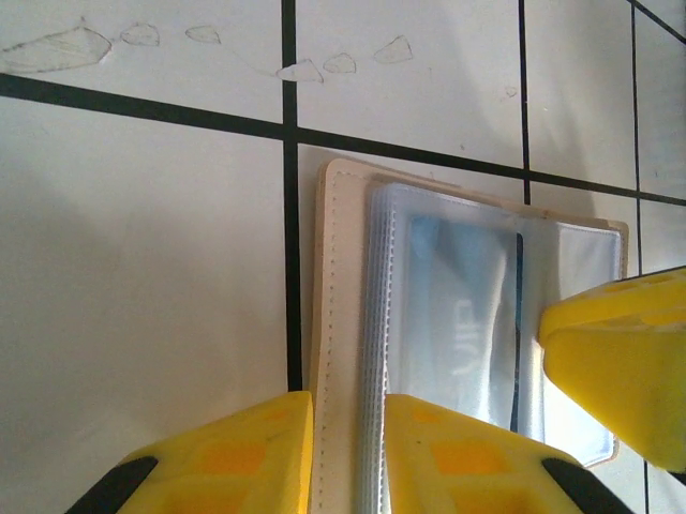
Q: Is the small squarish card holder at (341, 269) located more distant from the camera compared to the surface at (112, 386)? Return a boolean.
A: True
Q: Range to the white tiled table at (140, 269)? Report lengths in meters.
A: 0.083 m
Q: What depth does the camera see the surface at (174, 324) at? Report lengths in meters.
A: 0.087 m
